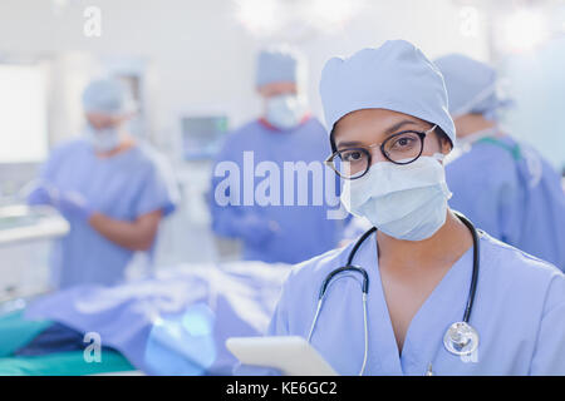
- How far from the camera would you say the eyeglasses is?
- 111.4 centimetres
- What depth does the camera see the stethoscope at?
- 110.2 centimetres
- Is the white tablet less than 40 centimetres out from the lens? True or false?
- false
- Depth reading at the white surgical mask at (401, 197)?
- 113.4 centimetres
